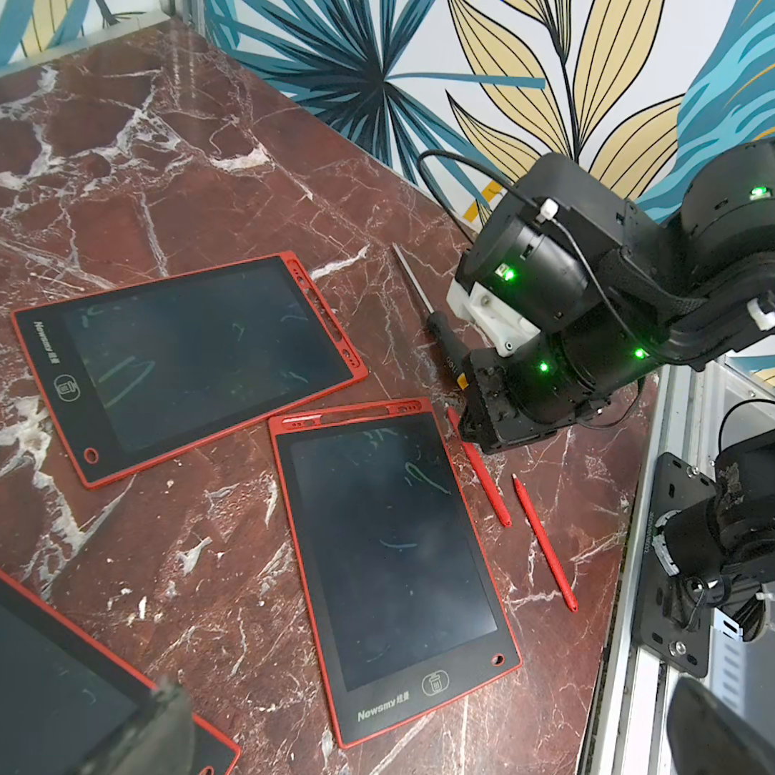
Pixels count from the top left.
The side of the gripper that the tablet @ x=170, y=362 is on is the left.
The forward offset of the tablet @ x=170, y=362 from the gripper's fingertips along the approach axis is 29.1 centimeters.
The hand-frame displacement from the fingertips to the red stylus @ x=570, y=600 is 11.9 centimeters right, 21.5 centimeters down and 23.5 centimeters forward.
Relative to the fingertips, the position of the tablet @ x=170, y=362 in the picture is higher.
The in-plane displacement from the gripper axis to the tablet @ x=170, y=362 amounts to 19.9 centimeters left and 3.8 centimeters down.
